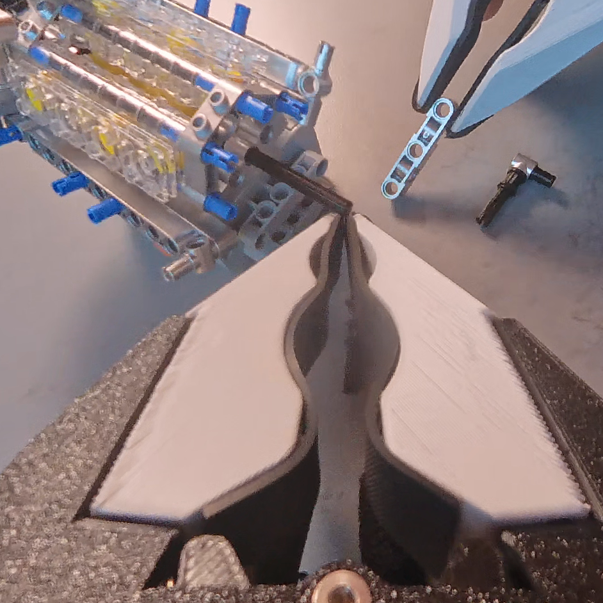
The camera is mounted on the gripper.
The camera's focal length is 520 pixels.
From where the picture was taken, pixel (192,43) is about 0.15 m away.
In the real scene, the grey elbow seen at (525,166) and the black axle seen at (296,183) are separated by 0.09 m, point to point.
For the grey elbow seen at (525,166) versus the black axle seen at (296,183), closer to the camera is the black axle.
